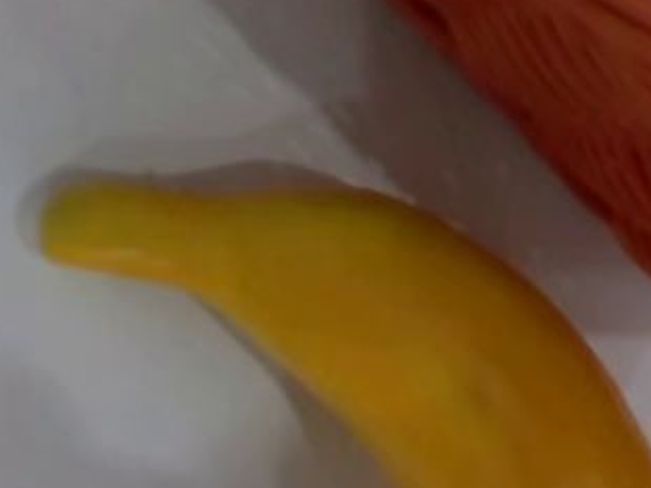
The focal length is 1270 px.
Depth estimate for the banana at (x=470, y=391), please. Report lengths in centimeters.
18.3 centimeters.
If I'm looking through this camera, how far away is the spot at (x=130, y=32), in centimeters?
20.3 centimeters.
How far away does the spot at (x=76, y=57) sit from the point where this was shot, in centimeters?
20.1 centimeters.
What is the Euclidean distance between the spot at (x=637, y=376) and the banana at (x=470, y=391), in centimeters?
6.1 centimeters.
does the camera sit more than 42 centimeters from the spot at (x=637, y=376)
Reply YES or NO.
NO.
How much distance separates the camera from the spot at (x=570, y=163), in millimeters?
196 millimeters.
